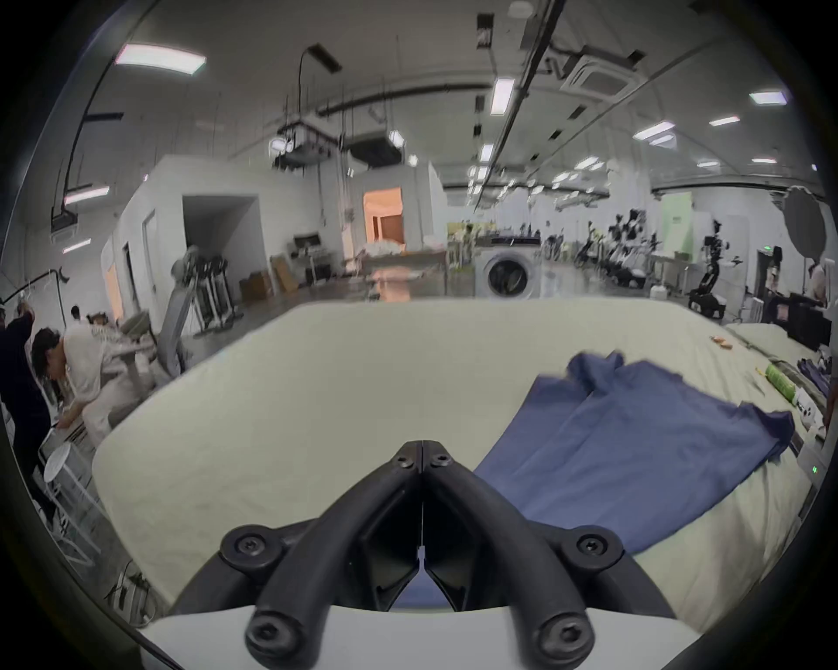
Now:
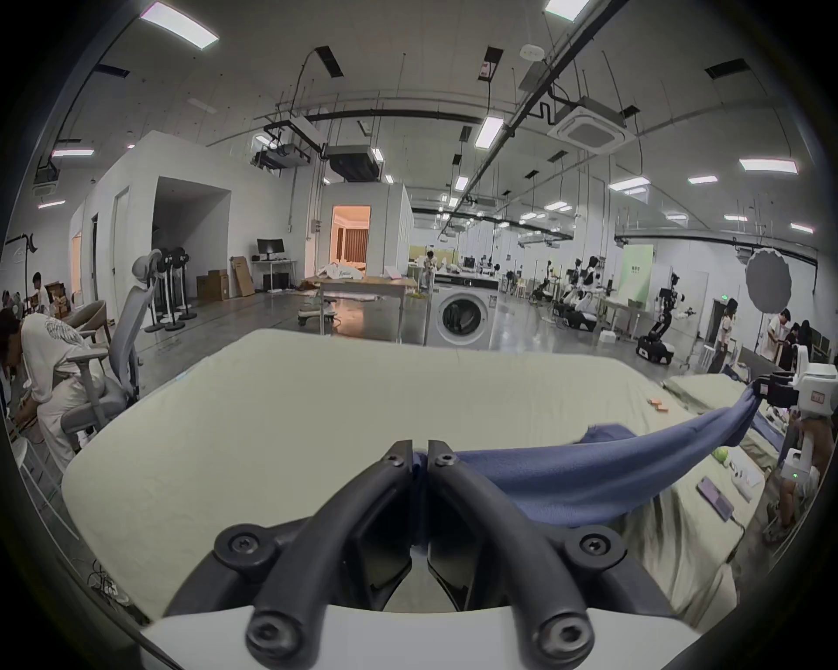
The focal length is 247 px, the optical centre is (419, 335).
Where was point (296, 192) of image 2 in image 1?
[323, 187]
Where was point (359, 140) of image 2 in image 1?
[375, 126]
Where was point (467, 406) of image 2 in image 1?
[525, 344]
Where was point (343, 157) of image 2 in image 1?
[362, 145]
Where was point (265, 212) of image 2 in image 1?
[296, 210]
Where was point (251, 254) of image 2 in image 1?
[290, 251]
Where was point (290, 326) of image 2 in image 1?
hidden
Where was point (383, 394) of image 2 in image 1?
[434, 341]
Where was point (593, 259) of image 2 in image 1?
[633, 212]
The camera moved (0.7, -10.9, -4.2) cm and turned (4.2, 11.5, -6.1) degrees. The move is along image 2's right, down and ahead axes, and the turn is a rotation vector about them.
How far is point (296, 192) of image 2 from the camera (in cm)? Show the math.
Same point in image 1: (323, 187)
Lens distortion: too large to triangulate
Depth ≈ 538.3 cm
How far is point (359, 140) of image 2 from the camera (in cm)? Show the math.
Same point in image 1: (375, 126)
Lens distortion: too large to triangulate
Depth ≈ 657.1 cm
